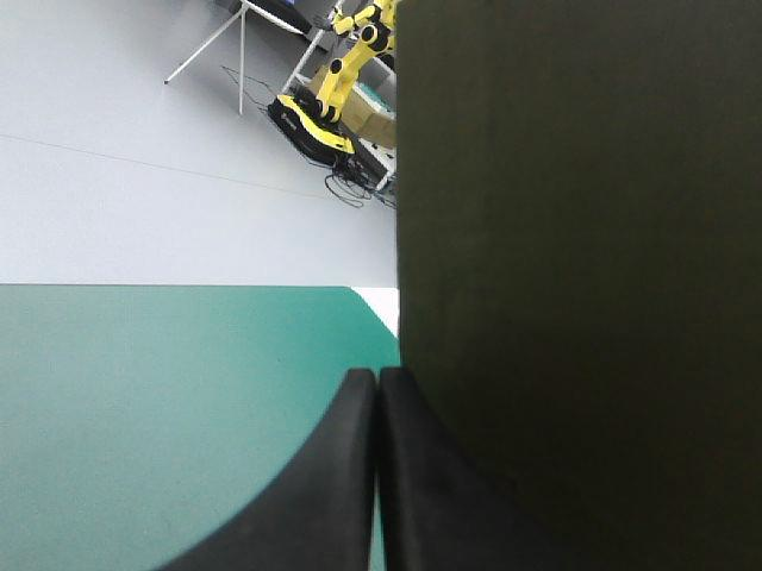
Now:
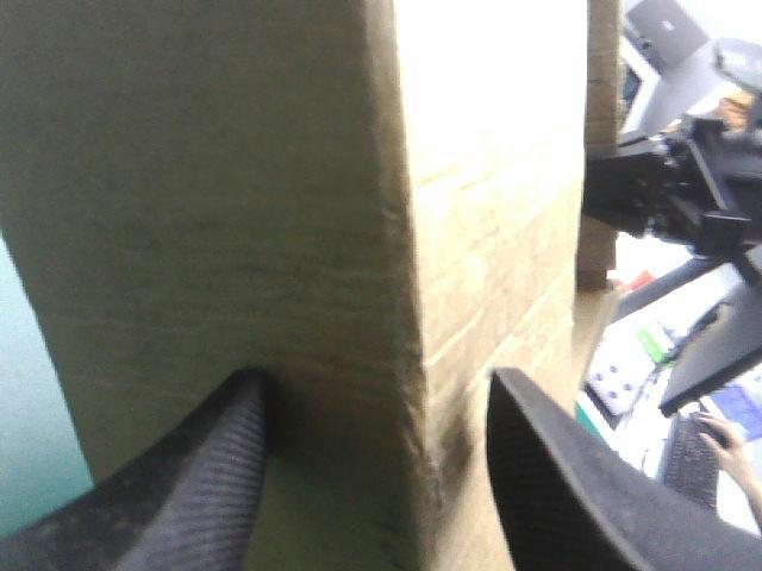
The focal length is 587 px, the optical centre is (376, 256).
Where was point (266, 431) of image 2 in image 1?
on the gripper
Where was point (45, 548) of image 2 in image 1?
on the gripper
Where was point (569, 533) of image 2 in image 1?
on the gripper
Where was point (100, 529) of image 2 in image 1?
on the gripper
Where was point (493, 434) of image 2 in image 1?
on the gripper
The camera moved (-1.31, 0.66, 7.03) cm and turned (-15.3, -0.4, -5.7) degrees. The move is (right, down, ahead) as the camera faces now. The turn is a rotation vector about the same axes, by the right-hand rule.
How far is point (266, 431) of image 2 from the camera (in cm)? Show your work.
Match in image 1: it moves with the camera, so can't triangulate
Depth ≈ 11.4 cm
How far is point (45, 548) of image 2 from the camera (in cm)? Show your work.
Match in image 1: it moves with the camera, so can't triangulate
Depth ≈ 6.1 cm
